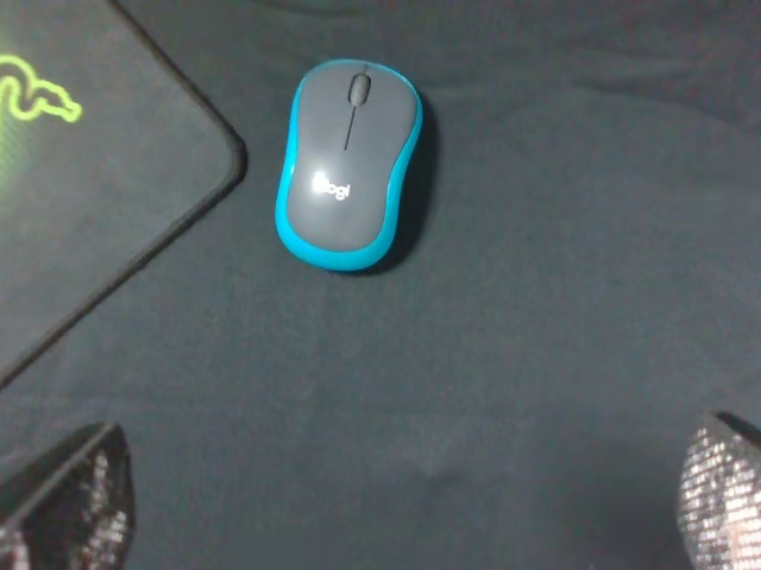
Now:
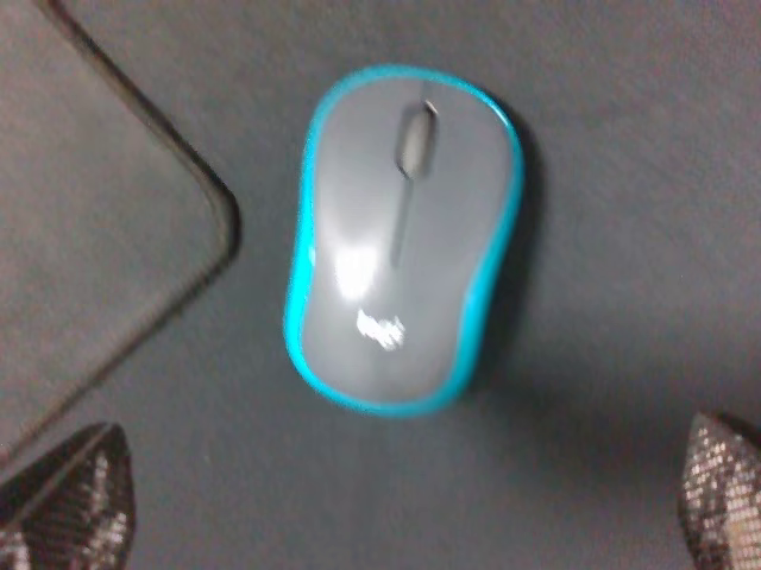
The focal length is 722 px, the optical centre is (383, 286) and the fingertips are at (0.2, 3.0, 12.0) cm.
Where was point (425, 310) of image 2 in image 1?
[364, 179]
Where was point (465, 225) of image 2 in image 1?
[388, 134]
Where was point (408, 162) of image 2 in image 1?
[353, 96]
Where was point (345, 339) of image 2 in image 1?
[314, 198]
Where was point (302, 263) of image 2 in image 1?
[288, 161]
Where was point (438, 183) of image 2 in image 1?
[373, 112]
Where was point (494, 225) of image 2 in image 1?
[406, 137]
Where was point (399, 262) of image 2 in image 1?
[347, 147]
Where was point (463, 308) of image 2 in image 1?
[389, 183]
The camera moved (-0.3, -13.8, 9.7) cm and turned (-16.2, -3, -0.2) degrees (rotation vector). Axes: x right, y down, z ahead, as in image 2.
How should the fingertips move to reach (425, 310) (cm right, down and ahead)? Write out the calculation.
Match in image 1: (364, 179)
Lens distortion: small
Corrected for the turn = (364, 179) rotated by (16.2, 3, 0.2) degrees = (403, -45)
Shift in y = -45 - 310 = -355 px
Pixels from centre = -45 - 286 = -331 px
Depth = (focal length · move down - pixels from centre · move ahead) / shift = (722 · (-13.8) - (-331) · 9.7) / (-355) = (-9963.6 - (-3210.7)) / (-355) = -6752.9 / (-355) = 19.0 cm
Right of the camera = (x - centre x) · depth / focal length = (425 - 383) · 19.0 / 722 = 1.1 cm
Down from the camera = (y - centre y) · depth / focal length = (310 - 286) · 19.0 / 722 = 0.6 cm
Offset = (right, down, depth) - fingertips = (1.1, 0.6, 19.0) - (0.2, 3.0, 12.0) = (0.9, -2.4, 7.0) cm
Between the fingers? no
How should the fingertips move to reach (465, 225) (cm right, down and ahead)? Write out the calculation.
Match in image 1: (388, 134)
Lens distortion: small
Corrected for the turn = (388, 134) rotated by (16.2, 3, 0.2) degrees = (430, -100)
Shift in y = -100 - 225 = -325 px
Pixels from centre = -100 - 286 = -386 px
Depth = (focal length · move down - pixels from centre · move ahead) / shift = (722 · (-13.8) - (-386) · 9.7) / (-325) = (-9963.6 - (-3744.2)) / (-325) = -6219.4 / (-325) = 19.1 cm
Right of the camera = (x - centre x) · depth / focal length = (465 - 383) · 19.1 / 722 = 2.2 cm
Down from the camera = (y - centre y) · depth / focal length = (225 - 286) · 19.1 / 722 = -1.6 cm
Offset = (right, down, depth) - fingertips = (2.2, -1.6, 19.1) - (0.2, 3.0, 12.0) = (2.0, -4.6, 7.1) cm
Between the fingers? no
